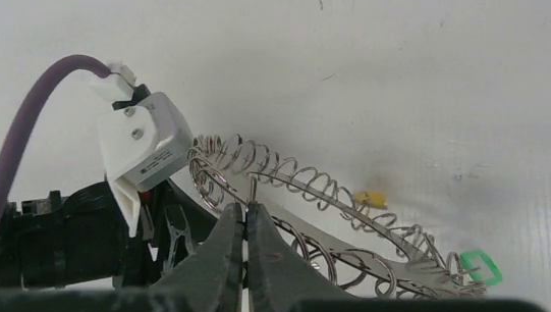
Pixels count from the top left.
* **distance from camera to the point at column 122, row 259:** 258 mm
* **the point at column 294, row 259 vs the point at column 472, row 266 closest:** the point at column 294, row 259
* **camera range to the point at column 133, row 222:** 242 mm
